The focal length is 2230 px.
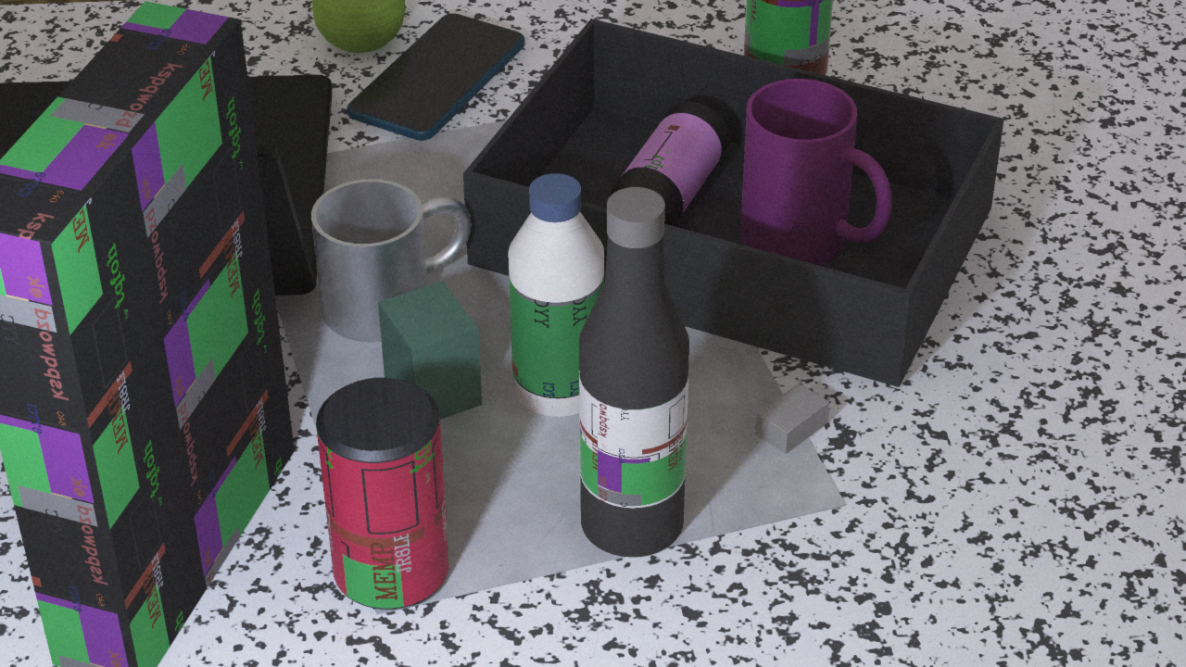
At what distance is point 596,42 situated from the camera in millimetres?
1578

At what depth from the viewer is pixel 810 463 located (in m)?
1.338

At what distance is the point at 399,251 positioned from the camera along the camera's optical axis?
4.544ft

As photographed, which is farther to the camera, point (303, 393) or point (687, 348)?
point (303, 393)

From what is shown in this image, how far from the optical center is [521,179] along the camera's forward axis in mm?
1520

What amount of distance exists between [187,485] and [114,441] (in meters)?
0.103

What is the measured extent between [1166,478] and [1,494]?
691mm

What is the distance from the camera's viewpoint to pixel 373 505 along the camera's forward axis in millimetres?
1191

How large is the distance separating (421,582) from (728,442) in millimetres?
222

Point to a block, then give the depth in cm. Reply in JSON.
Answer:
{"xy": [433, 346], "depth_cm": 132.9}

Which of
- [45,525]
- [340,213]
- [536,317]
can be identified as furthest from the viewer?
[340,213]

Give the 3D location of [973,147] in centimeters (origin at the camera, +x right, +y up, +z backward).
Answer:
(25.5, 12.5, -149.8)

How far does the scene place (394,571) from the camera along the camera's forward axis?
4.020 feet

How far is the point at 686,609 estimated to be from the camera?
4.104 feet

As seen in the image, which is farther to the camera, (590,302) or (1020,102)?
(1020,102)

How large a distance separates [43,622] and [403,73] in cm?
58.2

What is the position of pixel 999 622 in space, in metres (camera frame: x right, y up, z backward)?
(0.226, -0.161, -1.243)

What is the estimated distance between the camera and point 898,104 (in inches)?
59.13
